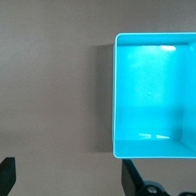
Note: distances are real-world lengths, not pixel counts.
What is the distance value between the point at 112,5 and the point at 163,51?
201mm

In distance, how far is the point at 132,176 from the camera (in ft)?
0.40

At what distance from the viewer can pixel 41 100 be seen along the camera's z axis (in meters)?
0.56

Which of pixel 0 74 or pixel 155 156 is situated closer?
pixel 155 156

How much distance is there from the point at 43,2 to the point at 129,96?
0.38m

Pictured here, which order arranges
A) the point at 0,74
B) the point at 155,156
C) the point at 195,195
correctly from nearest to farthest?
1. the point at 195,195
2. the point at 155,156
3. the point at 0,74

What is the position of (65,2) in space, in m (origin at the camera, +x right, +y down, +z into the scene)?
(-0.096, -0.276, 0.512)

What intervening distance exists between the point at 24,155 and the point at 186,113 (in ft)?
1.75

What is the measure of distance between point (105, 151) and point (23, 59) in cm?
38.9

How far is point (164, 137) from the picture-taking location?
23.62 inches

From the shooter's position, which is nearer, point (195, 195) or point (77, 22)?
point (195, 195)

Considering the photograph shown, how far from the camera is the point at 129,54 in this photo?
0.55 meters

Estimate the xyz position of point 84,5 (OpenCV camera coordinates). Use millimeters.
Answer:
(-40, -269, 516)

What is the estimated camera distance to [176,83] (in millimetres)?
572

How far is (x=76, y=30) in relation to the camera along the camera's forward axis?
527mm

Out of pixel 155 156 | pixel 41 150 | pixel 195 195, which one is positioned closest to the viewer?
pixel 195 195

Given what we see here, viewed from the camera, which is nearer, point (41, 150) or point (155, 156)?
point (155, 156)

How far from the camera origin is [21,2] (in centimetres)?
50.4

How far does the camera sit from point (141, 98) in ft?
1.88

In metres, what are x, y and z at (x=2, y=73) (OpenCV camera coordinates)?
(-0.296, -0.075, 0.534)

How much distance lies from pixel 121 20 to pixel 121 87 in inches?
7.67

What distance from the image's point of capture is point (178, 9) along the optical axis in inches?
21.09

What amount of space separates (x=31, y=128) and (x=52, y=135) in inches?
2.80
